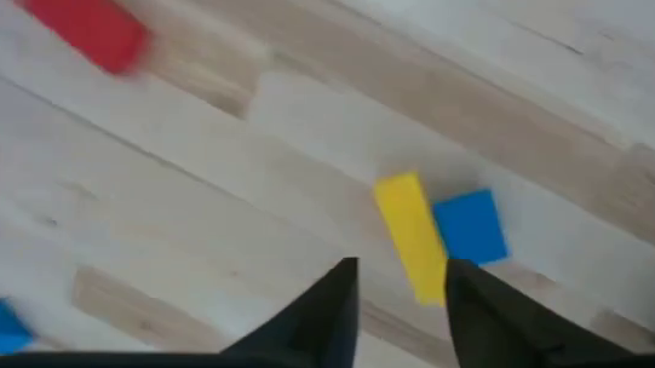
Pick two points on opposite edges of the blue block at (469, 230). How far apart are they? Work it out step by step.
Real span ≈ 3.1 cm
Edges: (443, 238), (499, 222)
Apparent span = sqrt((499 - 443)^2 + (238 - 222)^2) = 58 px
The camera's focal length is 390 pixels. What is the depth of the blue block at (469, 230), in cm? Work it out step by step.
Distance from the camera = focal length * real span / apparent span = 390 * 3.1 / 58 = 20.8 cm
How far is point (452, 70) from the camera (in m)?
0.207
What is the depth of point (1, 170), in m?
0.257
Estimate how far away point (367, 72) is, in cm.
21.3
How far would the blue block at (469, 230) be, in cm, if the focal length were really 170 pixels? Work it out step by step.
Distance from the camera = focal length * real span / apparent span = 170 * 3.1 / 58 = 9.1 cm
